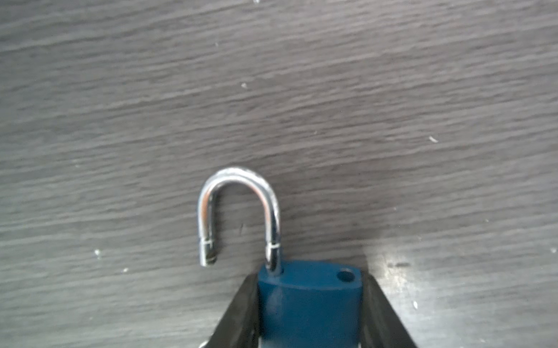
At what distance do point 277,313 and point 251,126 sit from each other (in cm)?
6.2

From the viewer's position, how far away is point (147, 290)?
11.1cm

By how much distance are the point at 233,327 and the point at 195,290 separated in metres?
0.04

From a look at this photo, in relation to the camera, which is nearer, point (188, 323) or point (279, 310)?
point (279, 310)

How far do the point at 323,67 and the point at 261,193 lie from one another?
0.155ft

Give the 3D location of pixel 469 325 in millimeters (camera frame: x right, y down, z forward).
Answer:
(79, 59, 95)

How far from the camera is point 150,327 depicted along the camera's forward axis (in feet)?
0.38

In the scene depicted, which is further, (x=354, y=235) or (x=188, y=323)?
(x=188, y=323)

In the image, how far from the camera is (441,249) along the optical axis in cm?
8.9

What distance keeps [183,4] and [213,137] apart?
4.3 centimetres

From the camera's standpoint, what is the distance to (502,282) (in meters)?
0.09

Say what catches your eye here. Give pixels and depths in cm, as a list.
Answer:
- blue padlock (307,313): 8.6 cm

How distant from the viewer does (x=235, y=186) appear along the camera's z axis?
0.10 metres

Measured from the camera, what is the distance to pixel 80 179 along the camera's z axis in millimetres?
103

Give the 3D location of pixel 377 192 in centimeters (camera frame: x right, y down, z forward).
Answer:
(3.7, 0.6, 8.8)

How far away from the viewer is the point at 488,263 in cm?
8.8

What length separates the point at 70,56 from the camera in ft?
0.30

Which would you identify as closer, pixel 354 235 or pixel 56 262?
pixel 354 235
